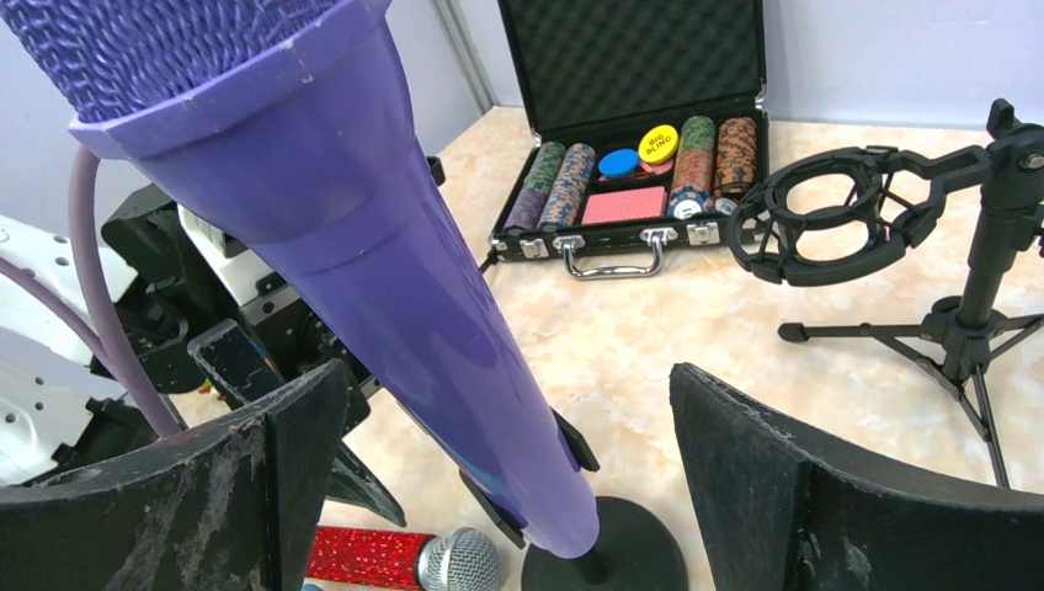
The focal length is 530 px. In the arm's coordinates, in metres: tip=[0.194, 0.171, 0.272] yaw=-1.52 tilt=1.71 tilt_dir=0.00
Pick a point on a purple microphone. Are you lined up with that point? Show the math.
Purple microphone: pixel (406, 271)
Spot straight below the gripper: below the picture
Error right in the picture ≈ -0.001 m
Error up in the picture ≈ -0.017 m, after correcting for the viewing angle (in raw pixels, the point is above the landing spot)
Picture right, in the arm's axes = (cos(yaw), sin(yaw)) = (cos(-1.52), sin(-1.52)) = (0.051, -0.999)
Picture up, in the arm's axes = (-sin(yaw), cos(yaw)) = (0.999, 0.051)
Move = error right × picture right + error up × picture up = -0.001 × (0.051, -0.999) + (-0.017) × (0.999, 0.051) = (-0.017, 0.000) m
Target = tip + move = (0.194, 0.171) + (-0.017, 0.000) = (0.177, 0.171) m
Distance to move = √((-0.017)² + 0.000²) = 0.017 m
Lined up (within 0.02 m)? 0.017 < 0.02, so yes
